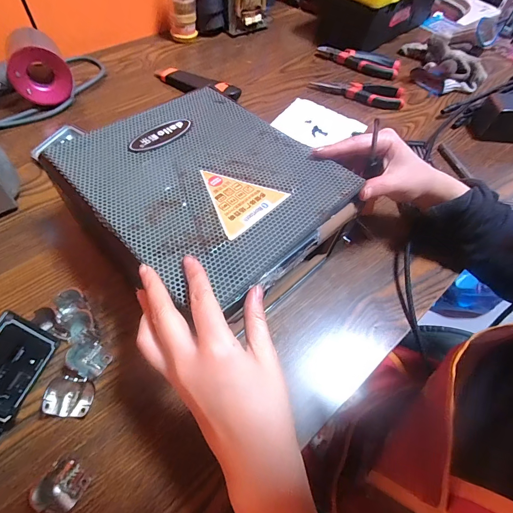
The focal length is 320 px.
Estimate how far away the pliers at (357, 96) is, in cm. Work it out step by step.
Edges: (308, 86), (403, 99)
Real span across the line of sight ≈ 16.8 cm
Apparent span = √((403 − 308)² + (99 − 86)²) = 96 px
Distance = focal length × real span / apparent span = 320 × 16.8 / 96 = 56.0 cm
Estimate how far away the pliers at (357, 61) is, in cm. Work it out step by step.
Edges: (316, 49), (398, 72)
Real span across the line of sight ≈ 16.5 cm
Apparent span = √((398 − 316)² + (72 − 49)²) = 85 px
Distance = focal length × real span / apparent span = 320 × 16.5 / 85 = 62.1 cm
